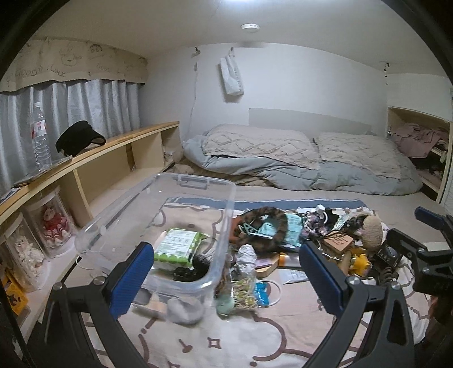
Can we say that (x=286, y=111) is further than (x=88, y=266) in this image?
Yes

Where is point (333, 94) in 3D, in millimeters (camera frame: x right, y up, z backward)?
(887, 812, -1047)

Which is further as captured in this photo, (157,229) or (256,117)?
(256,117)

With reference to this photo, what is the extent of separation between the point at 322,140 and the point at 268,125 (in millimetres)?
436

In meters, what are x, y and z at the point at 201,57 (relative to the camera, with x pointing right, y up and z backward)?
(-0.180, 1.068, -1.037)

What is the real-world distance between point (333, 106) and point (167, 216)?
145.3 centimetres

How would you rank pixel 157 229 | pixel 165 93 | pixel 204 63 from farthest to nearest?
pixel 165 93, pixel 204 63, pixel 157 229

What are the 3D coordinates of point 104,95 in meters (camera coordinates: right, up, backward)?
(-0.761, 0.622, -0.768)

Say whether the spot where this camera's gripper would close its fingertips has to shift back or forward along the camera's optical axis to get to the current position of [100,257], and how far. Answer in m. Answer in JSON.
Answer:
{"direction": "forward", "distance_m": 0.076}

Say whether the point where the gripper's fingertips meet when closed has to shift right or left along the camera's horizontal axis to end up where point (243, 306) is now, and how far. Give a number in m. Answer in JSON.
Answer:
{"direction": "right", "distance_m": 0.041}

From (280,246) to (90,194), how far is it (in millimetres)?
919

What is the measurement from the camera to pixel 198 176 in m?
0.530

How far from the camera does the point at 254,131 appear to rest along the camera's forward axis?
1.051 meters

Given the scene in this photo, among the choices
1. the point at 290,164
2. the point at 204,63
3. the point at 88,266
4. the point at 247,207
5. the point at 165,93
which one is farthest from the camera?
the point at 165,93

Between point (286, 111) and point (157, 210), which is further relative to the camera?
point (286, 111)

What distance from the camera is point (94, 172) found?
2.457 ft

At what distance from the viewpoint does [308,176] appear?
0.874m

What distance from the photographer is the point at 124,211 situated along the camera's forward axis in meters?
0.373

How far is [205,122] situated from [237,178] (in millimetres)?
631

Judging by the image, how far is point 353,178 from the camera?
0.828 meters

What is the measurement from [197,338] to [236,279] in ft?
0.565

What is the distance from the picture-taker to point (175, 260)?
1.290ft

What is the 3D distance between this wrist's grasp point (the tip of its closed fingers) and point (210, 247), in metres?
0.432

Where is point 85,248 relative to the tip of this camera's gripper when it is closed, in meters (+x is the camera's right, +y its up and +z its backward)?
(-0.248, -0.061, -0.094)

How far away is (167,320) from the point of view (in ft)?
0.965

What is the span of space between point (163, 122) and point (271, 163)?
3.200 ft

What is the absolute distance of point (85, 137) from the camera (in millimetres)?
443
